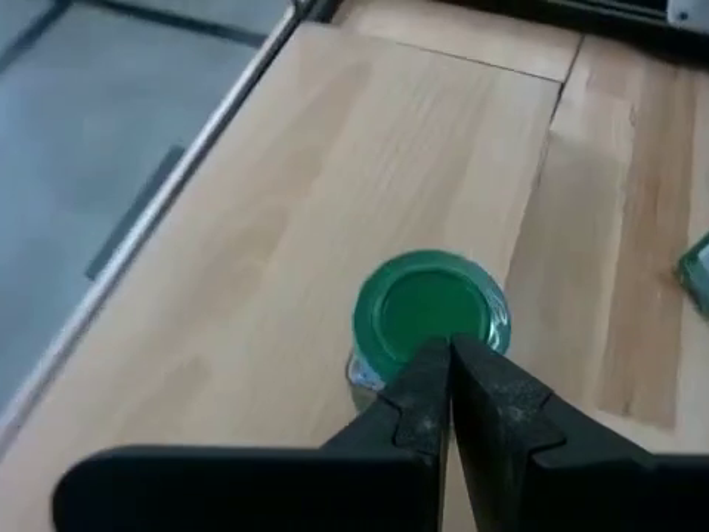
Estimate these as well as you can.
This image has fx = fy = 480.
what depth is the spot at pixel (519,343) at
11.2 in
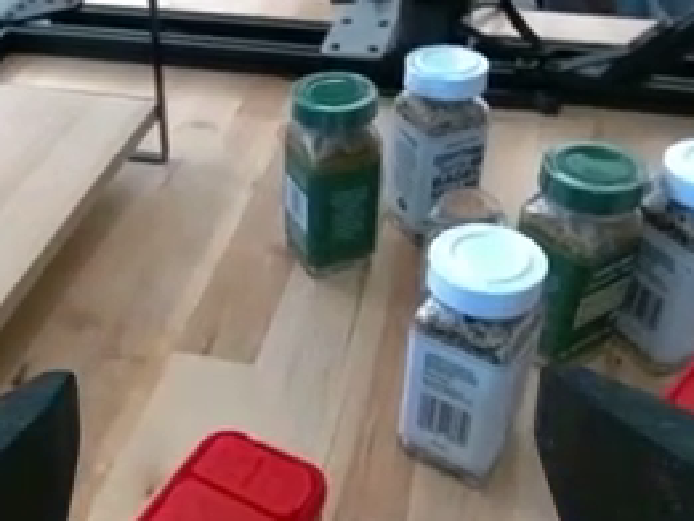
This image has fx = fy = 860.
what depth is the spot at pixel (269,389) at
16.9 in
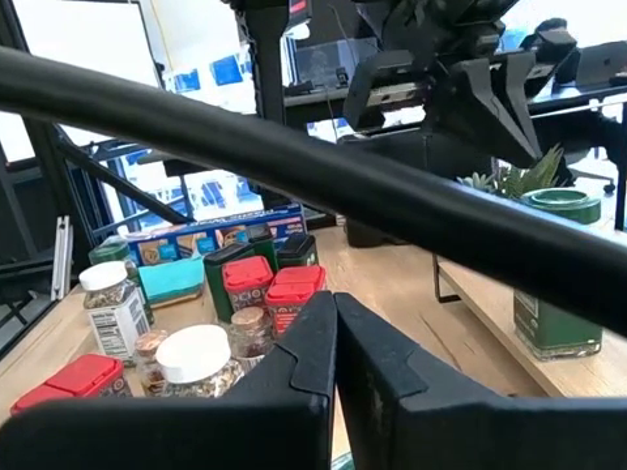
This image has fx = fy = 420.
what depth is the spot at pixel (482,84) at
11.3 in
